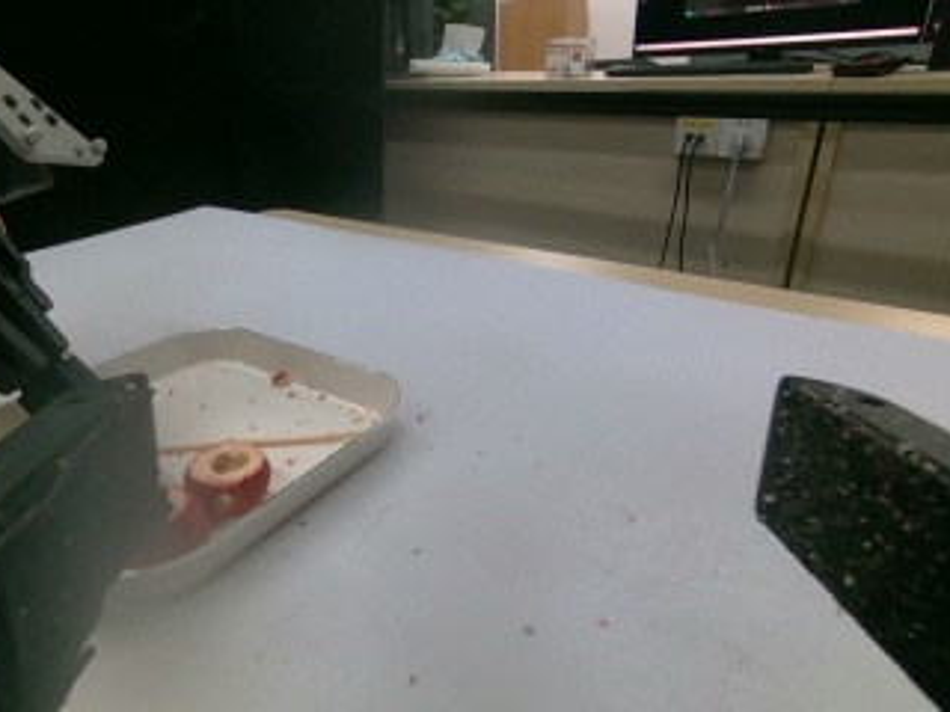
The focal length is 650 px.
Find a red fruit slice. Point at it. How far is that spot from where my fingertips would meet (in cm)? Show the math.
Where the fingertips would meet: pixel (448, 392), depth ≈ 11.2 cm
Red fruit slice: pixel (230, 467), depth ≈ 23.9 cm
Forward = object depth - fingertip depth = 23.9 - 11.2 = 12.7 cm
Right of the fingertips ≈ -7.1 cm
Down from the fingertips ≈ 3.5 cm
Total distance = √(forward² + right² + down²) = √(12.7² + (-7.1)² + 3.5²) = 15.0 cm
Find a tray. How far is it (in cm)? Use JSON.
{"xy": [247, 387], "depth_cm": 32.2}
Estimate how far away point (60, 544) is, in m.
0.064
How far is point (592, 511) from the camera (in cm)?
23.0
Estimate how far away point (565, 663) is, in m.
0.174
